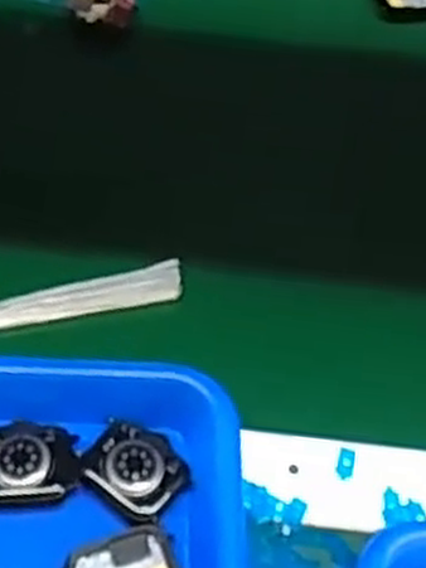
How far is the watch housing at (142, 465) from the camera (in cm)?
40.7
